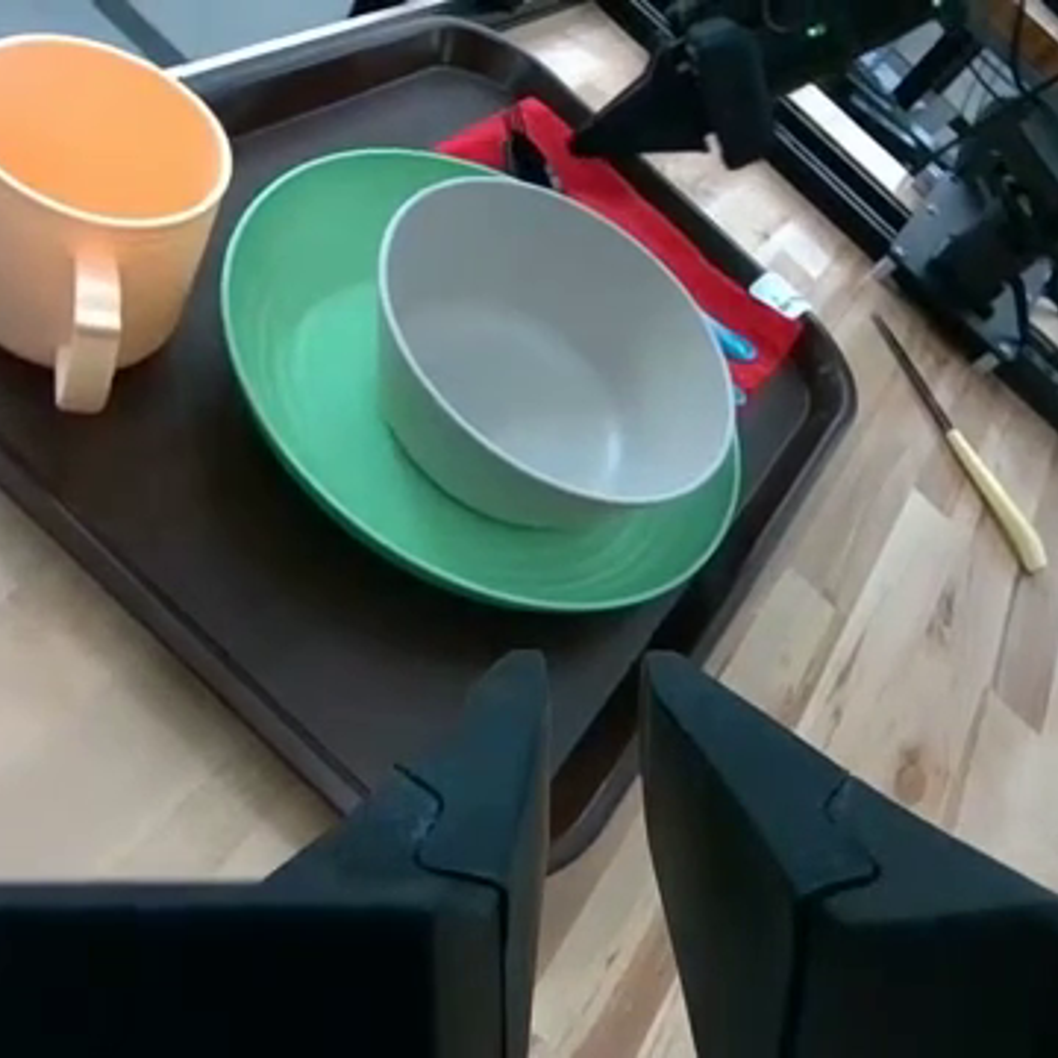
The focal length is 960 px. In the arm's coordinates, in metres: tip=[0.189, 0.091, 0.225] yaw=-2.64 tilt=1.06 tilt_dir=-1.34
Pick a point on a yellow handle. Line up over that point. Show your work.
Yellow handle: at (89, 354)
Going straight down, the gripper lands at: (213, 1044)
Gap right in the image: about -0.088 m
Gap up in the image: about 0.179 m
Image right, in the arm's axes = (cos(yaw), sin(yaw)) = (cos(-2.64), sin(-2.64)) = (-0.877, -0.481)
Image up, in the arm's axes = (-sin(yaw), cos(yaw)) = (0.481, -0.877)
Move = gap right * image right + gap up * image up = -0.088 * (-0.877, -0.481) + 0.179 * (0.481, -0.877) = (0.163, -0.115) m
Goal = tip + move = (0.189, 0.091) + (0.163, -0.115) = (0.352, -0.024) m
Length of the move = sqrt(0.163^2 + (-0.115)^2) = 0.199 m
Lined up before the move (within 0.02 m)? 0.199 >= 0.02, so no
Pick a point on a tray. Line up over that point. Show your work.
Tray: at (330, 648)
Going straight down, the gripper lands at: (213, 1044)
Gap right in the image: about 0.017 m
Gap up in the image: about 0.135 m
Image right, in the arm's axes = (cos(yaw), sin(yaw)) = (cos(-2.64), sin(-2.64)) = (-0.877, -0.481)
Image up, in the arm's axes = (-sin(yaw), cos(yaw)) = (0.481, -0.877)
Move = gap right * image right + gap up * image up = 0.017 * (-0.877, -0.481) + 0.135 * (0.481, -0.877) = (0.050, -0.127) m
Goal = tip + move = (0.189, 0.091) + (0.050, -0.127) = (0.239, -0.036) m
Length of the move = sqrt(0.050^2 + (-0.127)^2) = 0.136 m
Lined up before the move (within 0.02 m)? 0.136 >= 0.02, so no
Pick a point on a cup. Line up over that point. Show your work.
Cup: at (89, 148)
Going straight down, the gripper lands at: (213, 1044)
Gap right in the image: about -0.113 m
Gap up in the image: about 0.274 m
Image right, in the arm's axes = (cos(yaw), sin(yaw)) = (cos(-2.64), sin(-2.64)) = (-0.877, -0.481)
Image up, in the arm's axes = (-sin(yaw), cos(yaw)) = (0.481, -0.877)
Move = gap right * image right + gap up * image up = -0.113 * (-0.877, -0.481) + 0.274 * (0.481, -0.877) = (0.231, -0.186) m
Goal = tip + move = (0.189, 0.091) + (0.231, -0.186) = (0.420, -0.095) m
Length of the move = sqrt(0.231^2 + (-0.186)^2) = 0.297 m
Lined up before the move (within 0.02 m)? 0.297 >= 0.02, so no
